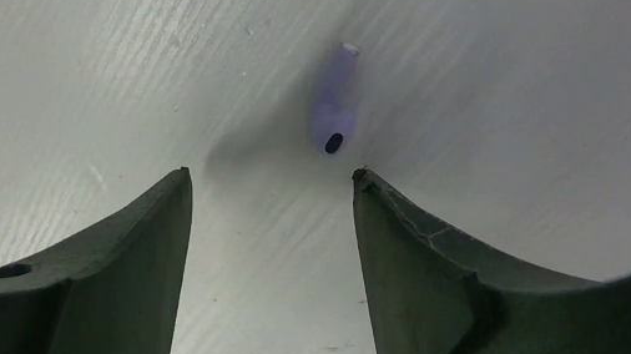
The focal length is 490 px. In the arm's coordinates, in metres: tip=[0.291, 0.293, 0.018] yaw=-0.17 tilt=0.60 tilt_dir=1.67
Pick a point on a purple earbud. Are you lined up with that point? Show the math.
Purple earbud: at (332, 116)
Going straight down, the gripper lands at: (276, 168)
Offset right in the image ≈ 0.017 m
Offset up in the image ≈ 0.019 m
Image right, in the arm's axes = (cos(yaw), sin(yaw)) = (cos(-0.17), sin(-0.17)) = (0.986, -0.169)
Image up, in the arm's axes = (-sin(yaw), cos(yaw)) = (0.169, 0.986)
Move = offset right × image right + offset up × image up = 0.017 × (0.986, -0.169) + 0.019 × (0.169, 0.986) = (0.020, 0.016) m
Target = tip + move = (0.291, 0.293) + (0.020, 0.016) = (0.311, 0.309) m
Distance to move = √(0.020² + 0.016²) = 0.026 m
Lined up (within 0.02 m)? 0.026 ≥ 0.02, so no
